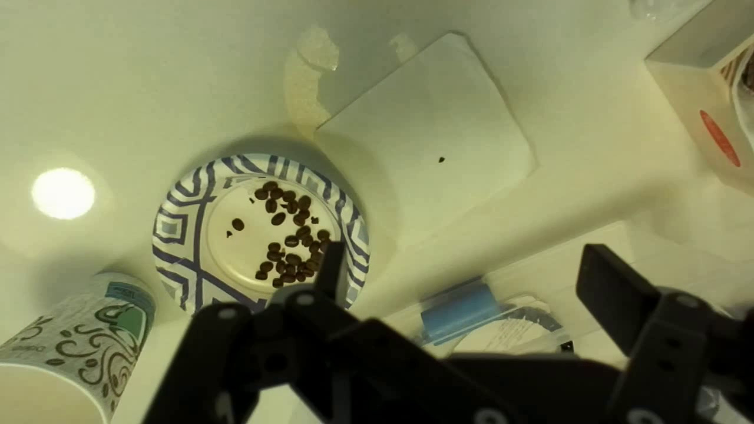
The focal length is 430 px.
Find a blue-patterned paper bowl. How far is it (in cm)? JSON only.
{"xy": [213, 233], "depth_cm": 33.1}
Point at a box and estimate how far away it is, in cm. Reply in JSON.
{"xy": [695, 62], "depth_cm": 25.6}
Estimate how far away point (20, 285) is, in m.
0.34
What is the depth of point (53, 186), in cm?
31.0
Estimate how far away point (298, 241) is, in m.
0.34
